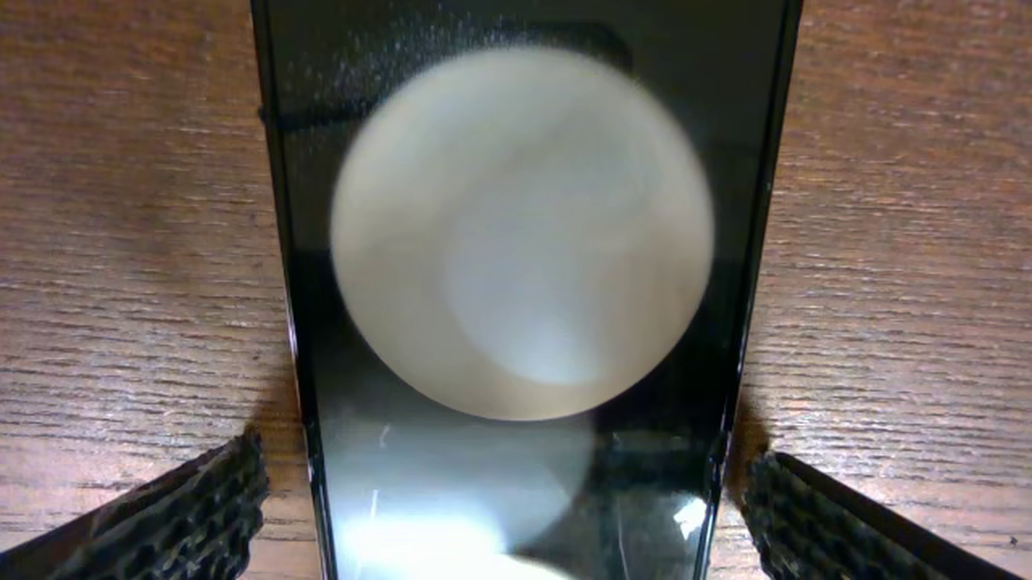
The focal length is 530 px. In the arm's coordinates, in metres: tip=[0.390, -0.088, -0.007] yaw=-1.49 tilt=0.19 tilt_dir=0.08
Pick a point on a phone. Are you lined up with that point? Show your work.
Phone: at (589, 484)
Going straight down, the gripper lands at: (511, 474)
Offset right in the picture: about 0.014 m
Offset up in the picture: about -0.002 m
Picture right, in the arm's axes = (cos(yaw), sin(yaw)) = (cos(-1.49), sin(-1.49)) = (0.081, -0.997)
Picture up, in the arm's axes = (-sin(yaw), cos(yaw)) = (0.997, 0.081)
Move = offset right * picture right + offset up * picture up = 0.014 * (0.081, -0.997) + (-0.002) * (0.997, 0.081) = (-0.001, -0.014) m
New position = tip + move = (0.390, -0.088) + (-0.001, -0.014) = (0.389, -0.102) m
Length of the move = sqrt((-0.001)^2 + (-0.014)^2) = 0.014 m
Lined up (within 0.02 m)? 0.014 < 0.02, so yes
